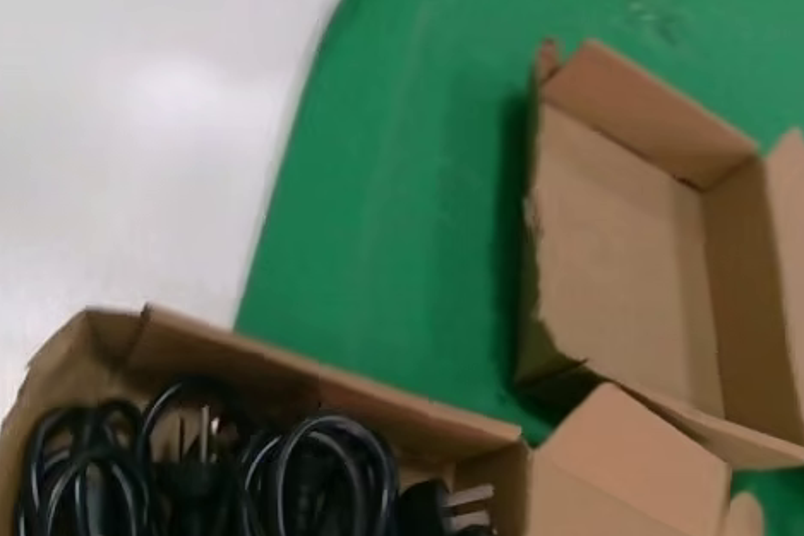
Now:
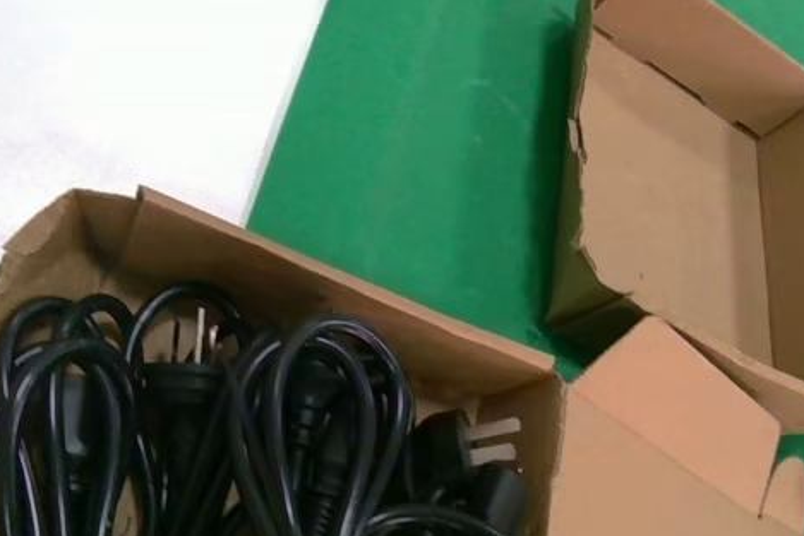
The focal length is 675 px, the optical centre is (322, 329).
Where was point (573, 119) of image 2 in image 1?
[528, 197]
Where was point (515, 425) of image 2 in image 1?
[488, 491]
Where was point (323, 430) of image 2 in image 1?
[318, 515]
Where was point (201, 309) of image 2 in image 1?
[205, 407]
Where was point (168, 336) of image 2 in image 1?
[175, 429]
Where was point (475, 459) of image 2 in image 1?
[454, 526]
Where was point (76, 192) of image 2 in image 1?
[87, 312]
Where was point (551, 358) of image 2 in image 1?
[518, 428]
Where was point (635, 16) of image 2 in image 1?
[582, 90]
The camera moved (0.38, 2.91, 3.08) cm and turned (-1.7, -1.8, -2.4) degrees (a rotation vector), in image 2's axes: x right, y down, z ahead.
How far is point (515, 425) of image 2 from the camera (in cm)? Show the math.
In image 1: (488, 491)
Lens distortion: small
With the camera's turn undone = (488, 491) rotated by (1.7, 1.8, 2.4) degrees = (503, 478)
Shift in y = 478 − 425 = 53 px
Pixels from centre = 478 − 329 = 149 px
Depth = (focal length × move down − pixels from centre × move ahead) / shift = (675 × 2.91 − 149 × 3.08) / 53 = (1964.25 − 458.92) / 53 = 1505.33 / 53 = 28.4 cm
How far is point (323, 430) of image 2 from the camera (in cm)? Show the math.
In image 1: (318, 515)
Lens distortion: small
With the camera's turn undone = (318, 515) rotated by (1.7, 1.8, 2.4) degrees = (332, 494)
Shift in y = 494 − 430 = 64 px
Pixels from centre = 494 − 329 = 165 px
Depth = (focal length × move down − pixels from centre × move ahead) / shift = (675 × 2.91 − 165 × 3.08) / 64 = (1964.25 − 508.2) / 64 = 1456.05 / 64 = 22.8 cm
